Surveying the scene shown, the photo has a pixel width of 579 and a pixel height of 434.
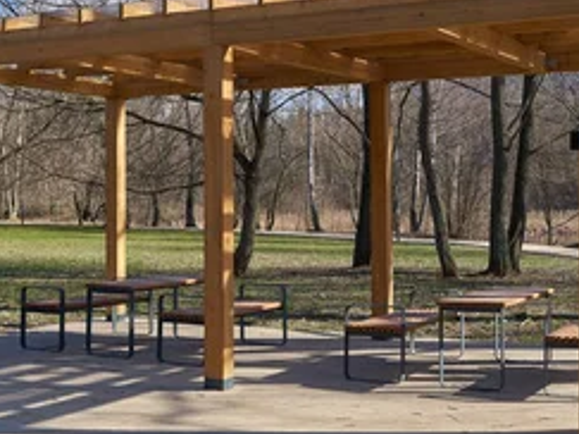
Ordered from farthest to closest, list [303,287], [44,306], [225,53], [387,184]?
1. [303,287]
2. [387,184]
3. [44,306]
4. [225,53]

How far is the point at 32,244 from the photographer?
30379 mm

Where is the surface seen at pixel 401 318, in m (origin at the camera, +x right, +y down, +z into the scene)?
(0.86, 0.78, 8.68)

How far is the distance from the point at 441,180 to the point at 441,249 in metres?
30.5

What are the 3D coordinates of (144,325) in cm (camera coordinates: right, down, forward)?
(-166, 123, 1240)

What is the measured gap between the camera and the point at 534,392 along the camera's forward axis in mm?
8248

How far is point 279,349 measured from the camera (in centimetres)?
1044

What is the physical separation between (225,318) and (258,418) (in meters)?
1.15

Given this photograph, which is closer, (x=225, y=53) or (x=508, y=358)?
(x=225, y=53)

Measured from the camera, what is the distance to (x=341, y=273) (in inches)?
824

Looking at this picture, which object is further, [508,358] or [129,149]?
[129,149]

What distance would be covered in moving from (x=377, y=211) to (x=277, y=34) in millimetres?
3922

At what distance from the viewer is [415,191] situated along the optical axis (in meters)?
44.8

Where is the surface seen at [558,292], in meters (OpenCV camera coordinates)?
(3.91, 1.09, 16.63)

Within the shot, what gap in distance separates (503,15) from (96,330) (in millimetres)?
6271

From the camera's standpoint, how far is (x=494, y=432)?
678 cm

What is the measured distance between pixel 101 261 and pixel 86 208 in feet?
79.2

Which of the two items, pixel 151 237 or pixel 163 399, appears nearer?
pixel 163 399

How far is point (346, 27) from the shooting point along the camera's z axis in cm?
768

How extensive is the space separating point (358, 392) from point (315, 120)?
43.7 meters

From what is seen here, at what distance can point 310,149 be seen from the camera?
44.1 m

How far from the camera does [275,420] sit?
7.02m

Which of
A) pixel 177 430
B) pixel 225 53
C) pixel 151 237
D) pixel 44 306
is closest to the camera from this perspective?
pixel 177 430
